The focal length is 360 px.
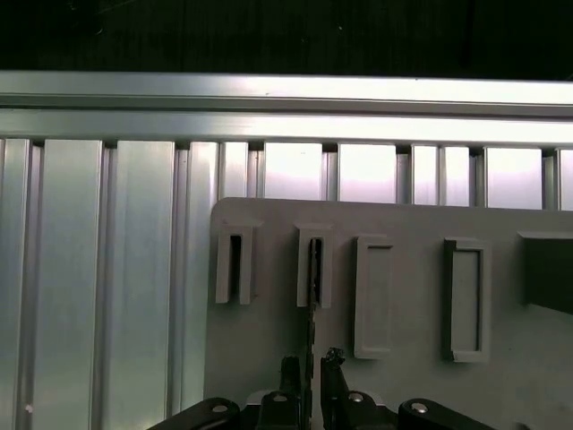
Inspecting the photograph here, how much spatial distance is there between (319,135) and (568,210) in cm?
13.6

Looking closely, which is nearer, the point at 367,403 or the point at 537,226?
the point at 367,403

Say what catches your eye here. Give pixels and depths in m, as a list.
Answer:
- grey fixture plate [404, 225]: 0.181 m

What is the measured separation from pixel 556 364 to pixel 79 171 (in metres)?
0.266

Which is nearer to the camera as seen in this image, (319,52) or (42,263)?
(42,263)

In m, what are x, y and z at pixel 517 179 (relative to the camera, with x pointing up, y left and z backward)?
(0.022, -0.124, -0.188)

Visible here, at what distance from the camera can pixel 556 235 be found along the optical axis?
0.596ft

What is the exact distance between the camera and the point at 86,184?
187 millimetres

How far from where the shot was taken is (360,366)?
0.584 feet

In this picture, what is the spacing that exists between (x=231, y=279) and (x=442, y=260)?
106 mm

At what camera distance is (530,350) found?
7.03 inches

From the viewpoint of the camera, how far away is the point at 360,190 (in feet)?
0.613

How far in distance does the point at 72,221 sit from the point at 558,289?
0.781ft

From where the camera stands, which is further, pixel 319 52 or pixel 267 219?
pixel 319 52

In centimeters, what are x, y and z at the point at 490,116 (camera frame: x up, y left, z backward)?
(5.6, -11.1, -19.0)

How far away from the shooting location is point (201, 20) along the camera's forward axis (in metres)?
0.958

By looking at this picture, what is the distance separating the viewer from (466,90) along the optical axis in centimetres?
18.9

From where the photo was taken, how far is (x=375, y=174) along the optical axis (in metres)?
0.188
